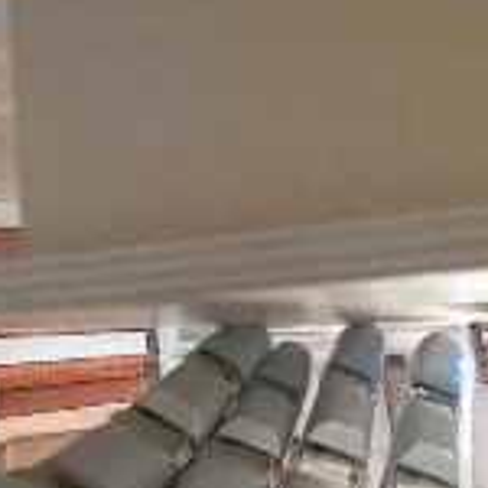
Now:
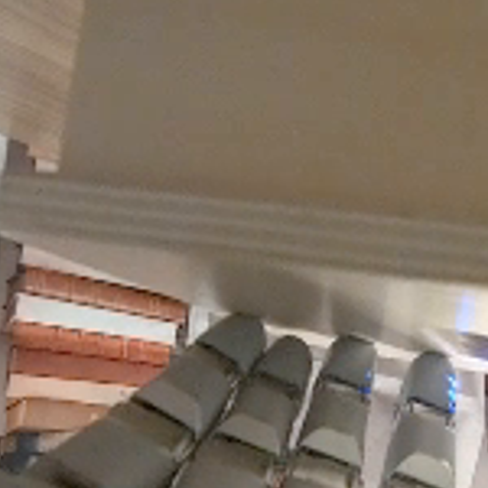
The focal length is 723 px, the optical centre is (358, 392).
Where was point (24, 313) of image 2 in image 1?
out of view
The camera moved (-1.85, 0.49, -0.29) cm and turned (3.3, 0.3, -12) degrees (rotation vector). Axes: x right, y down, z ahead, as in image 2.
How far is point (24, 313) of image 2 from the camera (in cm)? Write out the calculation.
Match in image 1: out of view, so can't triangulate
Estimated depth ≈ 52.1 cm
